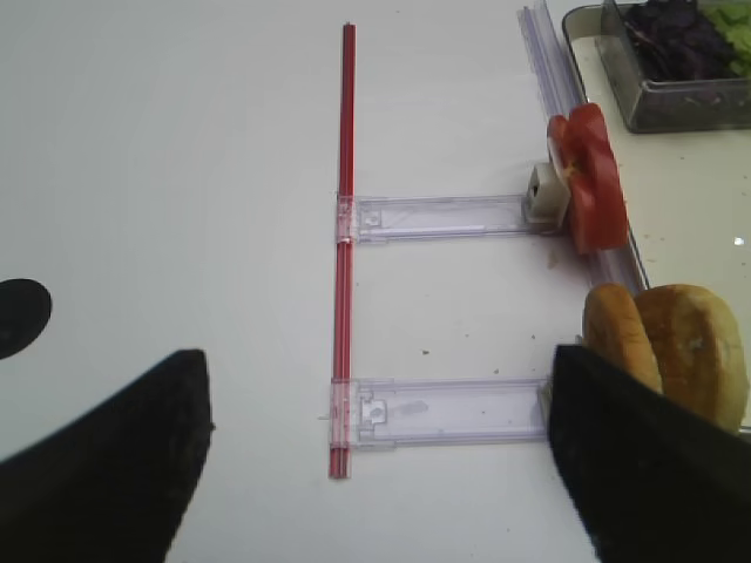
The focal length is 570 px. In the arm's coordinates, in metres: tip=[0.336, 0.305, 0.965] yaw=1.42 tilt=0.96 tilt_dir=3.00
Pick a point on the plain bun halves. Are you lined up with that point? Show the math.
Plain bun halves: at (675, 353)
Where the gripper would land, going straight down: (381, 536)
Error right in the image ≈ 0.141 m
Error up in the image ≈ 0.069 m
Image right, in the arm's axes = (cos(yaw), sin(yaw)) = (cos(1.42), sin(1.42)) = (0.150, 0.989)
Image up, in the arm's axes = (-sin(yaw), cos(yaw)) = (-0.989, 0.150)
Move = error right × image right + error up × image up = 0.141 × (0.150, 0.989) + 0.069 × (-0.989, 0.150) = (-0.047, 0.150) m
Target = tip + move = (0.336, 0.305) + (-0.047, 0.150) = (0.289, 0.455) m
Length of the move = √((-0.047)² + 0.150²) = 0.157 m
Lined up (within 0.02 m)? 0.157 ≥ 0.02, so no
